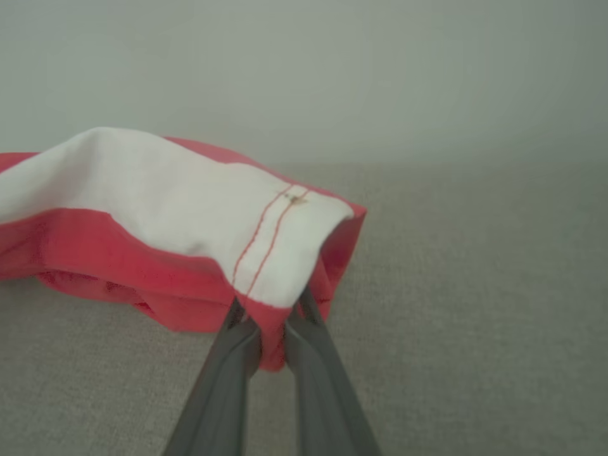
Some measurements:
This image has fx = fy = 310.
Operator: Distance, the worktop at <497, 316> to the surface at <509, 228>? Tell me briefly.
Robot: Looks like 0.064 m.
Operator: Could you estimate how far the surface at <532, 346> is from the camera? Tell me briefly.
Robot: I'd say 0.146 m.
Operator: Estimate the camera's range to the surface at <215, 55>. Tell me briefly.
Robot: About 0.356 m from the camera.
